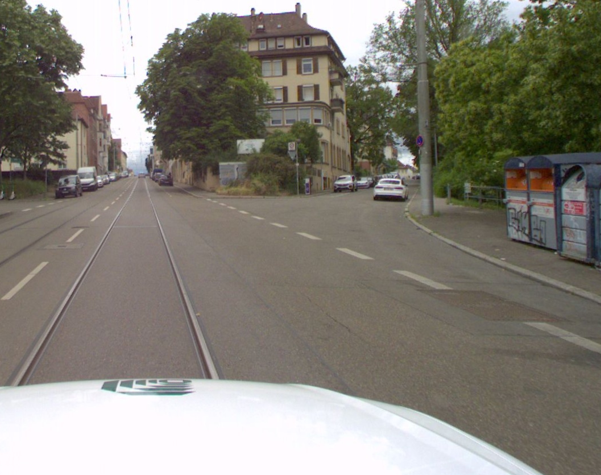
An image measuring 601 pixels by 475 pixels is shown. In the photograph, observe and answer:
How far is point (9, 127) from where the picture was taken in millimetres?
40538

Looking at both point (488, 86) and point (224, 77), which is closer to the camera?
point (488, 86)

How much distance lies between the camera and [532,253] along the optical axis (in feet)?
41.6

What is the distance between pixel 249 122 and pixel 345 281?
52.3 m

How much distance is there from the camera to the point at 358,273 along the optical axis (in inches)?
379

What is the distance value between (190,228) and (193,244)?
154 inches

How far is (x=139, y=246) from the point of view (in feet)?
37.0

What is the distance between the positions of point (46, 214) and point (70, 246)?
441 inches

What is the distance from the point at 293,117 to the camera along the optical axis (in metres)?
63.0

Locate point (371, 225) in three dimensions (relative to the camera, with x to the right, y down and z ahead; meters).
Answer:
(2.00, -0.44, 19.20)

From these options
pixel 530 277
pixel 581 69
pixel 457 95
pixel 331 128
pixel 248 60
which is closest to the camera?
pixel 530 277

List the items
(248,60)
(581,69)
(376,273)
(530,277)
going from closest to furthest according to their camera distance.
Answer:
(376,273), (530,277), (581,69), (248,60)

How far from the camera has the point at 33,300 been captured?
6.30 meters

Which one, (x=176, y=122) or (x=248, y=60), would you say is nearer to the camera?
(x=176, y=122)

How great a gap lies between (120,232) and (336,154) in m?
59.1

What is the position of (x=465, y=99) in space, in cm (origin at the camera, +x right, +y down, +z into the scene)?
(587, -525, 2308)

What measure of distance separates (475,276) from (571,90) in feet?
18.7

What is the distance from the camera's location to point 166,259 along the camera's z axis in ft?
32.1

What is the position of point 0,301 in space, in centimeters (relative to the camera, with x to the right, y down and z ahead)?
(-364, 84, 618)

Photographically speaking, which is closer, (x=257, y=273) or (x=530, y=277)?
(x=257, y=273)

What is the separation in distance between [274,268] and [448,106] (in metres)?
14.9

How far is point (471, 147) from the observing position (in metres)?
28.1

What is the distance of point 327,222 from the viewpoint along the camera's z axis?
19.6m
